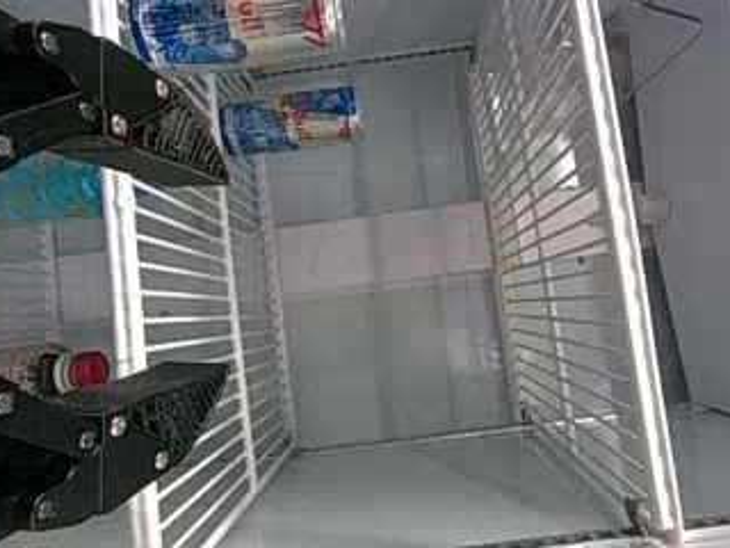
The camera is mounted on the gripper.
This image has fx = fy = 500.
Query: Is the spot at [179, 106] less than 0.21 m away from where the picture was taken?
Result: yes
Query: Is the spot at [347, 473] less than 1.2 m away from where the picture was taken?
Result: yes
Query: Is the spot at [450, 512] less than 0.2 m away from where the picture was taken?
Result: no
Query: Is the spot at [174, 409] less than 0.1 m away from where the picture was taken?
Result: no
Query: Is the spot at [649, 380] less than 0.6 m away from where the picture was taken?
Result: yes
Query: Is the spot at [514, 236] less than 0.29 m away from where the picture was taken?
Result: no
